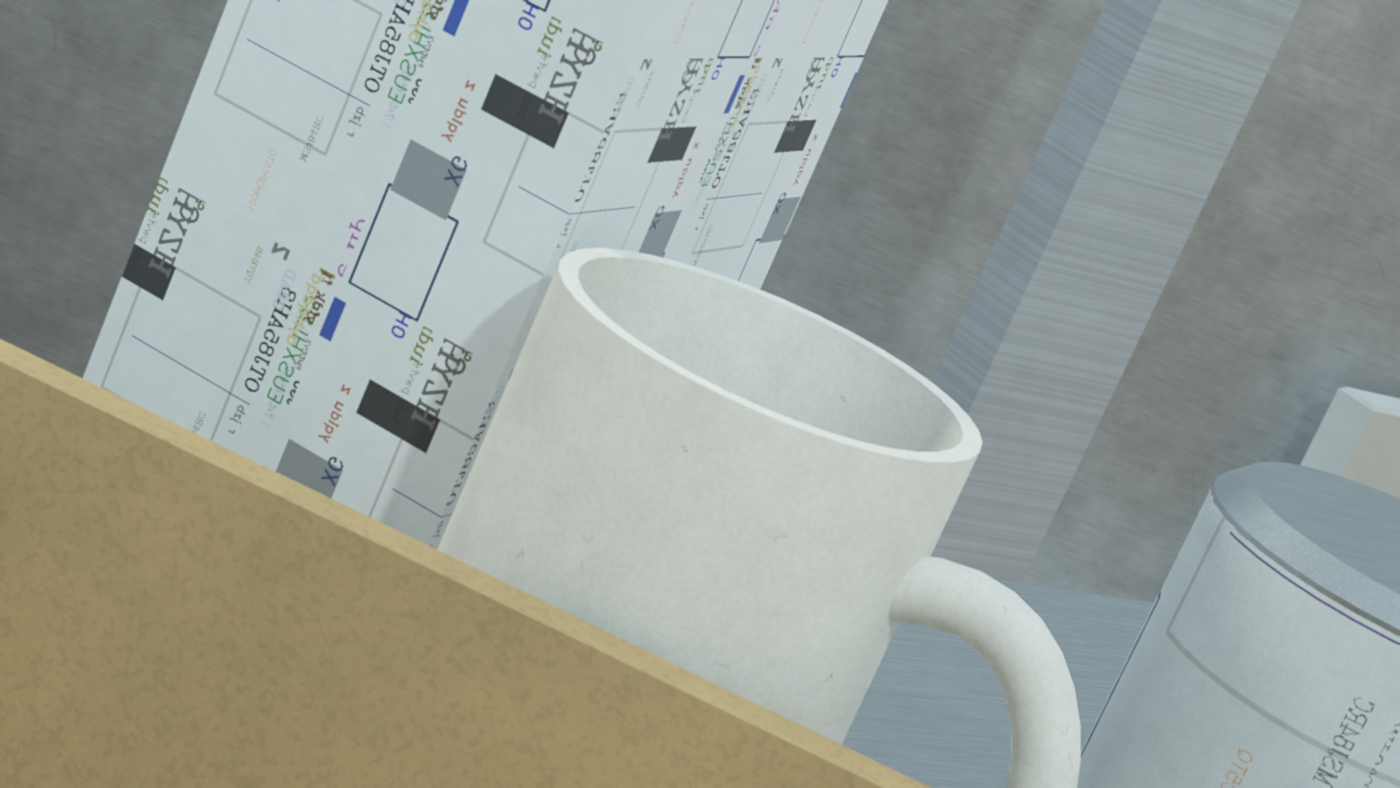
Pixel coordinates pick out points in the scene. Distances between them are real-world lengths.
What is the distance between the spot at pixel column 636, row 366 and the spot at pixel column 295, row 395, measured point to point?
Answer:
Close to 0.087 m.
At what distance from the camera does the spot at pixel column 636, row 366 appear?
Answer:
Estimated at 0.447 m.
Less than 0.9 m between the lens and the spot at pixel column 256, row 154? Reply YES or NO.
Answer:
YES
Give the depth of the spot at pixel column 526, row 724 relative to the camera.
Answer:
It's roughly 0.444 m from the lens.
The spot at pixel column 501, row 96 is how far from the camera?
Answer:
0.494 m or so.
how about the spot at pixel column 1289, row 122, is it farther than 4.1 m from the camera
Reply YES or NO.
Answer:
NO
